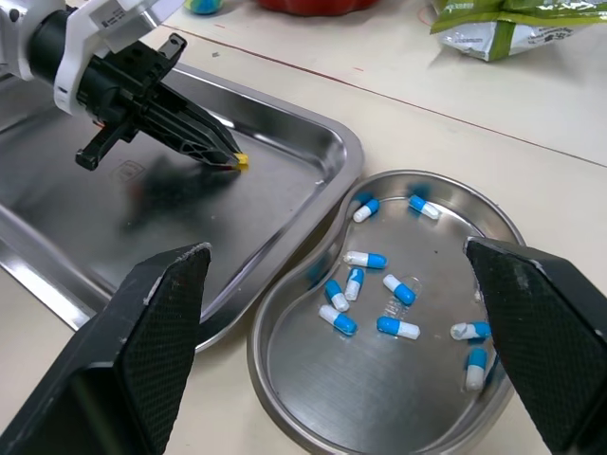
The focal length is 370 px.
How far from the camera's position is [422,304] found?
202 mm

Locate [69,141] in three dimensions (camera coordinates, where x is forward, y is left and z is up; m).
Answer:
(0.297, 0.190, 0.070)

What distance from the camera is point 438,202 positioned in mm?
239

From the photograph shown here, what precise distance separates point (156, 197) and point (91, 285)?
7.6 centimetres

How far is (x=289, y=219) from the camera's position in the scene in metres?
0.242

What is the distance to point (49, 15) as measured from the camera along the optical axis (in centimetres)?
21.5

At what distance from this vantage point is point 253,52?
392mm

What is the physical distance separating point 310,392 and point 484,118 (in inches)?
10.47

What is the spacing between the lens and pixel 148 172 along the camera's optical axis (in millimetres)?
273

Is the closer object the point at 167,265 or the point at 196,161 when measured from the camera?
the point at 167,265

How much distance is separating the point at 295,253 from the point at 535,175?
0.621ft

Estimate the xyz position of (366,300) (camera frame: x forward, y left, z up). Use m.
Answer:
(0.202, -0.034, -0.040)

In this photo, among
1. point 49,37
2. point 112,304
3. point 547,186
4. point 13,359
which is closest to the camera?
point 112,304

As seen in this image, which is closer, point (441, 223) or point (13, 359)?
point (13, 359)

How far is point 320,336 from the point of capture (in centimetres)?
18.7

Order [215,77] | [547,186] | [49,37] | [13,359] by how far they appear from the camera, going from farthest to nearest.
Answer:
[215,77], [547,186], [49,37], [13,359]

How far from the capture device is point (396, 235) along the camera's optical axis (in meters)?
0.232

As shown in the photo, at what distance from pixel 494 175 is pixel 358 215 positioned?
0.361 feet

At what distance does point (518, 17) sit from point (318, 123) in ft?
0.736

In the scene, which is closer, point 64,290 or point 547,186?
point 64,290

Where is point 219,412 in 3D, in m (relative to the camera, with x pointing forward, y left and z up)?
(0.161, 0.037, -0.081)

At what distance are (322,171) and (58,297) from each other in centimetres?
17.9

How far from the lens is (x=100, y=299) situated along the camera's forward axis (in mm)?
195
